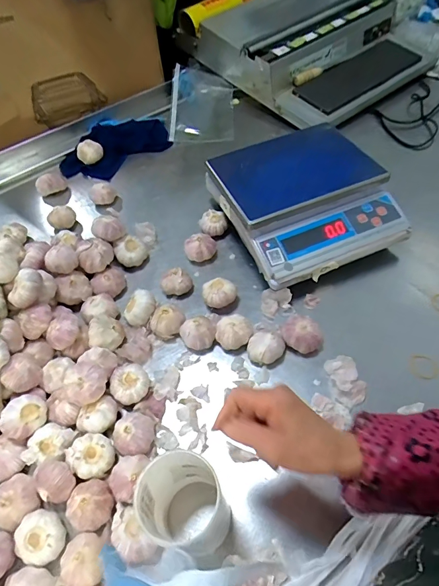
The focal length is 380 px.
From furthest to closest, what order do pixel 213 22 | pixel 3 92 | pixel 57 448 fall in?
pixel 213 22, pixel 3 92, pixel 57 448

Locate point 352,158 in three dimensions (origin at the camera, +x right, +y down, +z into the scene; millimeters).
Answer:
(274, -278, 786)

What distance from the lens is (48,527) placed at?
1.506 feet

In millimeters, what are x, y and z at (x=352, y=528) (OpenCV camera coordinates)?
(159, 281, 454)

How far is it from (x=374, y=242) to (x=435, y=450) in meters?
0.412

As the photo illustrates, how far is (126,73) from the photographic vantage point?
1.085 m

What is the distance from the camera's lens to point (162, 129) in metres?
1.040

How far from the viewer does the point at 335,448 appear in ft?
1.118

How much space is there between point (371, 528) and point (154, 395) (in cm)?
32.6

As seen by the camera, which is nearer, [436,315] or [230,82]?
[436,315]

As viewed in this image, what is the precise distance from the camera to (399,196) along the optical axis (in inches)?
41.40

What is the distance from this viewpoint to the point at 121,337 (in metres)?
0.623

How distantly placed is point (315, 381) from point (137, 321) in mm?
303

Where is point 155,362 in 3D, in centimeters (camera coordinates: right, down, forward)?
(-10.4, 11.4, 62.2)

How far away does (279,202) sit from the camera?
73.4cm

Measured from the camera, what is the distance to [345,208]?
0.697 meters

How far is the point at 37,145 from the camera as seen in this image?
106.4 centimetres

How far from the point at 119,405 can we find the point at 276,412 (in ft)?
0.979

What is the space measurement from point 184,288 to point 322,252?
25.1 cm

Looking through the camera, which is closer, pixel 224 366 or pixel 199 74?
pixel 224 366

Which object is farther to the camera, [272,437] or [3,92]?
[3,92]

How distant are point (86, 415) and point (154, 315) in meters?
0.188

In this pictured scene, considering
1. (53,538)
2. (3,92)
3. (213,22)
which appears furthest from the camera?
(213,22)
